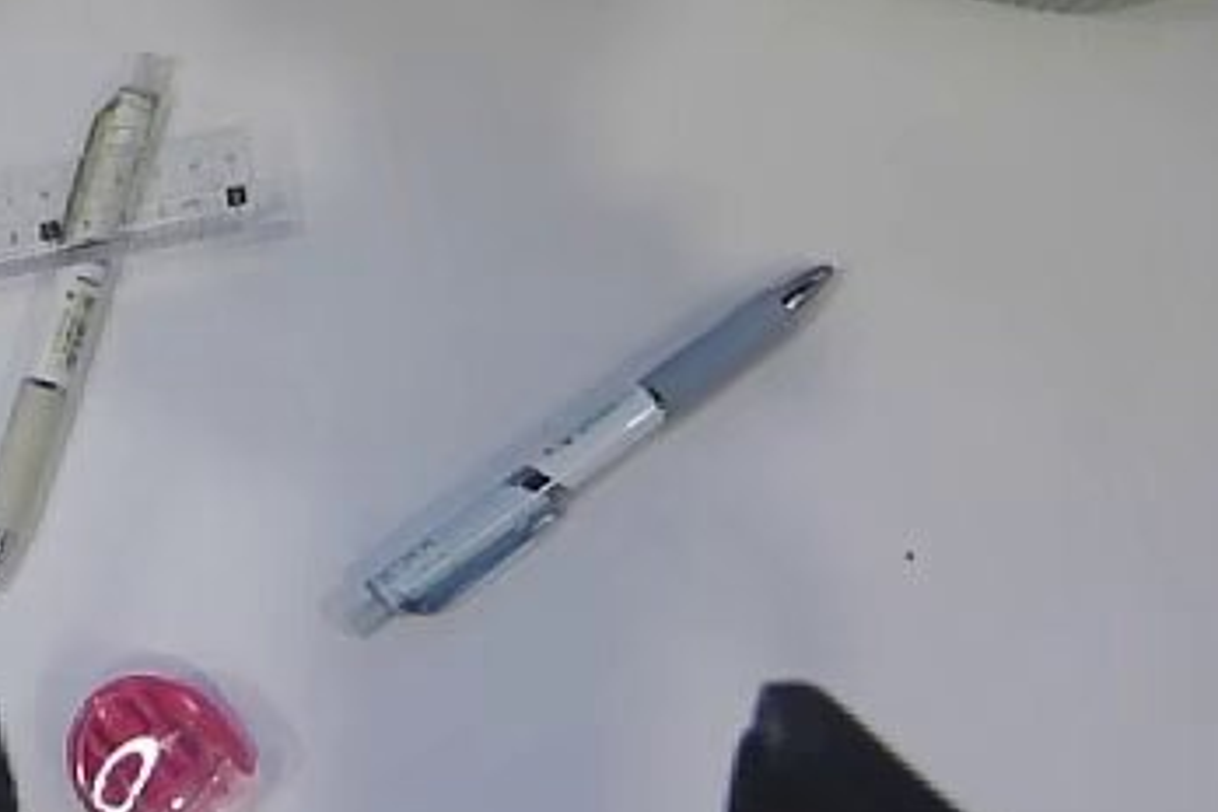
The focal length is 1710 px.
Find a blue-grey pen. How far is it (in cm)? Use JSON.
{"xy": [467, 547], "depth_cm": 41.4}
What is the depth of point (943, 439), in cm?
41.5
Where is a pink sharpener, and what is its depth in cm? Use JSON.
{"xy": [166, 761], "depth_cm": 40.2}
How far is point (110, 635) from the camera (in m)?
0.430
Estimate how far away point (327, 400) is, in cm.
43.8
